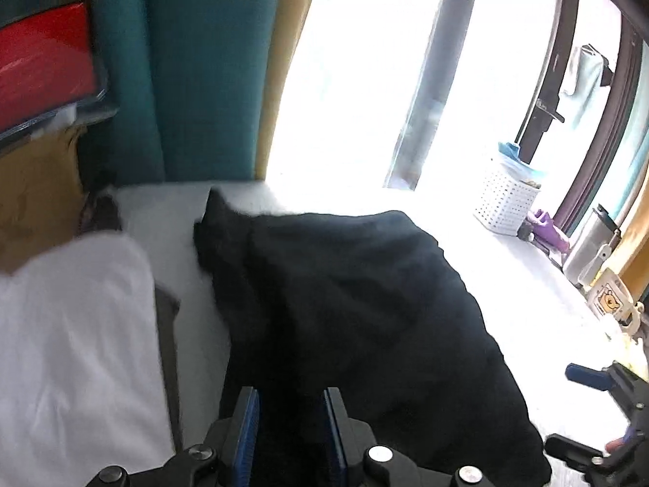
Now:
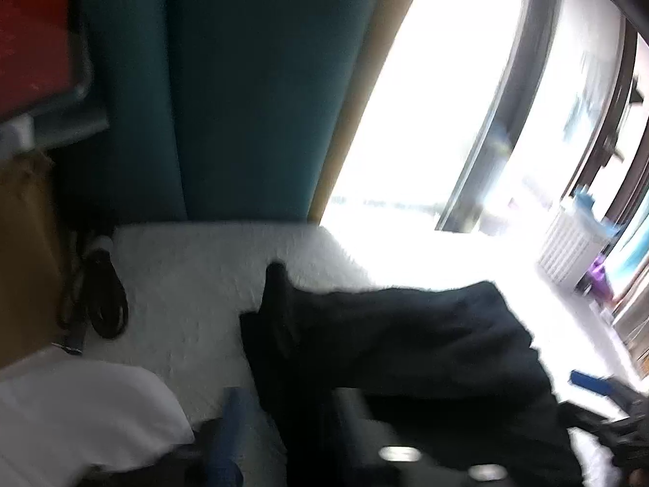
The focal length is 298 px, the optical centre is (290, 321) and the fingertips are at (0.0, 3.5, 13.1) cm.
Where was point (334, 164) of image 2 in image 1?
[268, 128]
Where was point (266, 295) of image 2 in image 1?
[208, 210]
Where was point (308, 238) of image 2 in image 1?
[251, 188]
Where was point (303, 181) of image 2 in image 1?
[245, 145]
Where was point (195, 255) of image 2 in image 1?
[171, 201]
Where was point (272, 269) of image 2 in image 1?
[211, 194]
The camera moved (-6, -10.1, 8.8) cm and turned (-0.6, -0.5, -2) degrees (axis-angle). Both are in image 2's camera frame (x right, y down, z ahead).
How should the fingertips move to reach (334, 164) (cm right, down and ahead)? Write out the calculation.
Same point in image 1: (268, 128)
Lens distortion: too large to triangulate
Depth by eye ≈ 26.5 cm
Right of the camera ≈ 4.4 cm
Down from the camera ≈ -15.6 cm
Offset = (right, down, depth) − fingertips = (4.4, -15.6, 26.5) − (0.0, 3.5, 13.1) = (4.4, -19.1, 13.4) cm
Would the fingertips close on that exact spot? no
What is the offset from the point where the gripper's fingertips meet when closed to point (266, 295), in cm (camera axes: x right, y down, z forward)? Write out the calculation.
Same point in image 1: (208, 210)
Lens distortion: too large to triangulate
Depth by eye ≈ 19.3 cm
Right of the camera = (x − centre x) × depth ÷ focal length = (266 − 290) × 19.3 ÷ 298 = -1.6 cm
Down from the camera = (y − centre y) × depth ÷ focal length = (295 − 321) × 19.3 ÷ 298 = -1.7 cm
Offset = (right, down, depth) − fingertips = (-1.6, -1.7, 19.3) − (0.0, 3.5, 13.1) = (-1.6, -5.2, 6.2) cm
Would the fingertips close on that exact spot? no
